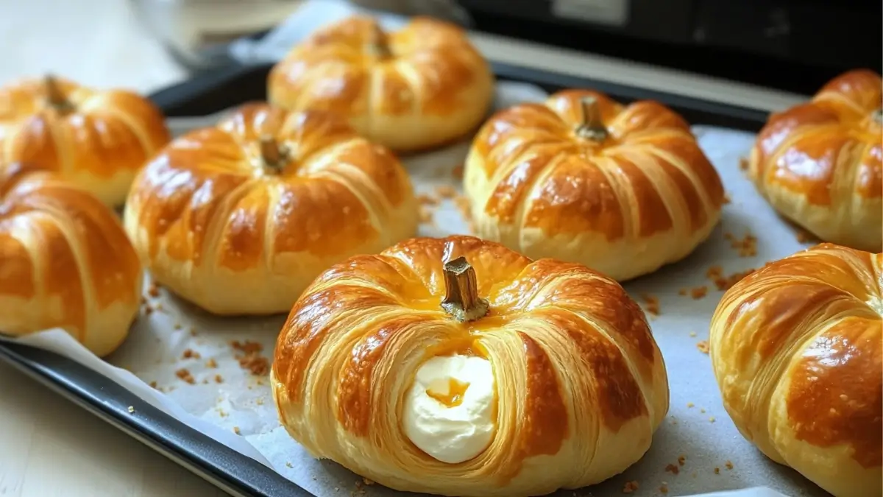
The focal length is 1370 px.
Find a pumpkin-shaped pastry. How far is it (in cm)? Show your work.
Position in the image: (265, 206)
Opposite edges: (129, 235), (408, 180)
Size in pixels = sqrt((408 - 129)^2 + (235 - 180)^2) = 284 px
Real size: about 9.7 cm
Depth = focal length * real size / size in pixels = 1370 * 9.7 / 284 = 46.8 cm
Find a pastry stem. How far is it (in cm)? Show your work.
Position in the image: (463, 291)
Opposite edges: (454, 259), (469, 320)
Size in pixels = sqrt((469 - 454)^2 + (320 - 259)^2) = 63 px
Real size: about 1.7 cm
Depth = focal length * real size / size in pixels = 1370 * 1.7 / 63 = 37.0 cm
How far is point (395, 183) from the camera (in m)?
0.483
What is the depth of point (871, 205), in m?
0.442
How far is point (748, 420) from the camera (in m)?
0.376
